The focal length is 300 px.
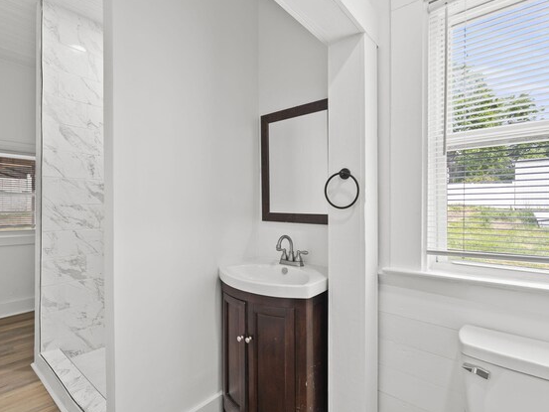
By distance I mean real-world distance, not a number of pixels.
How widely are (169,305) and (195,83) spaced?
47.9 inches

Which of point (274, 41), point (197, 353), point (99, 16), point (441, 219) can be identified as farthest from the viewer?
point (99, 16)

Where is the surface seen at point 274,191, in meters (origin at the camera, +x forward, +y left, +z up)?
(2.06, 0.00, 0.10)

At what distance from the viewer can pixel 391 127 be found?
1458 mm

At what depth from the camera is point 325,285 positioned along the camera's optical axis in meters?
1.52

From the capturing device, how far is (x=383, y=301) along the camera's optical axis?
149 centimetres

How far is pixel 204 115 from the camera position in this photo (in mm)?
1752

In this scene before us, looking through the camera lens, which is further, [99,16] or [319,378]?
[99,16]

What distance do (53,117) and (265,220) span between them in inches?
76.5

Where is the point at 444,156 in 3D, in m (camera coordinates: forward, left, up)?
(1.39, -0.75, 0.22)

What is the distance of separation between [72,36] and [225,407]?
307cm

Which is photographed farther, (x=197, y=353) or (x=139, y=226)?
(x=197, y=353)

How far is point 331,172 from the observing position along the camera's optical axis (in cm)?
148

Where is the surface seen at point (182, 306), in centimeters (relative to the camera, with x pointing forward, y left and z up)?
(162, 50, -54)

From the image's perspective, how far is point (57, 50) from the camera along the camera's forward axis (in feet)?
7.90

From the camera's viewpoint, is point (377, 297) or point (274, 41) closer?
point (377, 297)

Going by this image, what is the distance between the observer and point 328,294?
153 centimetres

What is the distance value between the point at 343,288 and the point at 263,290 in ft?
1.23

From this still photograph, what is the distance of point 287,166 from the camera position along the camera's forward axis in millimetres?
1994

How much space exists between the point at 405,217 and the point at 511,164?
1.44ft

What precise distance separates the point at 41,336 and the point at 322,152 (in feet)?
8.30

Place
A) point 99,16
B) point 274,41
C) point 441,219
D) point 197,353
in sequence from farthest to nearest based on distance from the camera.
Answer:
point 99,16 → point 274,41 → point 197,353 → point 441,219

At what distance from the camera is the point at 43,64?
91.5 inches
